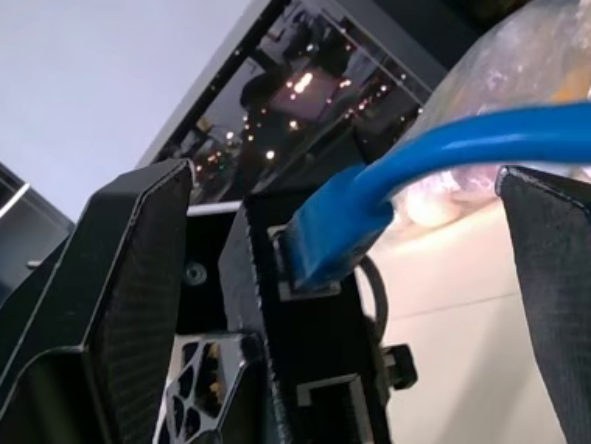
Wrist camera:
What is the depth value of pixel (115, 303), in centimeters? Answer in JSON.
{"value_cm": 7}
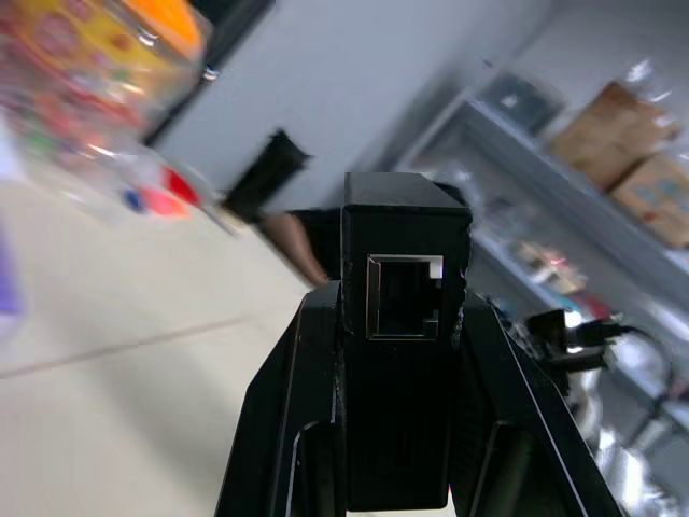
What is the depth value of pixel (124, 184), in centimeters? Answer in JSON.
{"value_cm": 49}
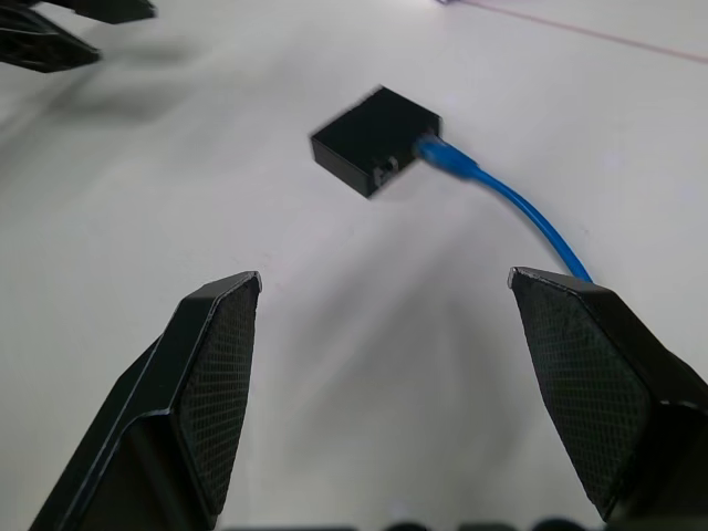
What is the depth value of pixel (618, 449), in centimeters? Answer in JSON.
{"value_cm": 6}
